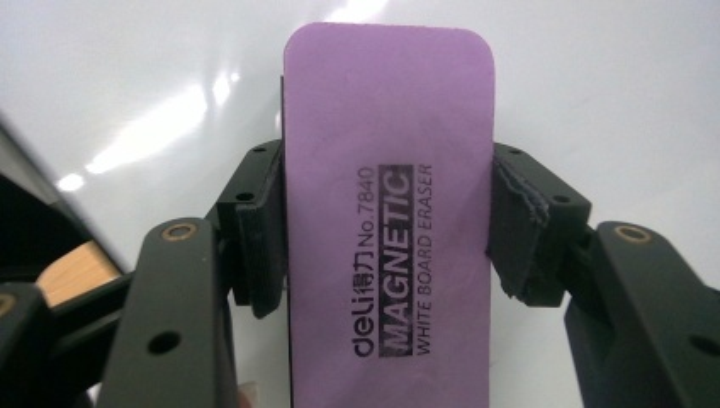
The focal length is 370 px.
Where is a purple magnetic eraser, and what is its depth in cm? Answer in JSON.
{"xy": [388, 90], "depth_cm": 9.1}
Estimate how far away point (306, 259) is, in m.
0.092
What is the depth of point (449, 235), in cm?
9.6
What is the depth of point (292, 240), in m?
0.091
